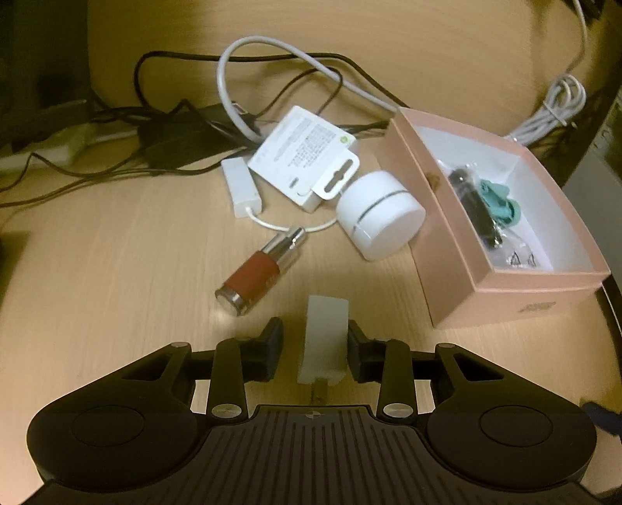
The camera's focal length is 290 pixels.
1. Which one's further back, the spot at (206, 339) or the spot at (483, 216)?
the spot at (483, 216)
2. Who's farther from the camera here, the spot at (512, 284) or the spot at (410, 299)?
the spot at (410, 299)
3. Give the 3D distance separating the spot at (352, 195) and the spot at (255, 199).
approx. 0.073 m
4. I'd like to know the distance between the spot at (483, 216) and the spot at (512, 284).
approx. 0.127 m
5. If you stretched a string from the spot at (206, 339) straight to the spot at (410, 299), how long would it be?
approx. 0.139 m
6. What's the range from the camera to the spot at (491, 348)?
approx. 0.181 m
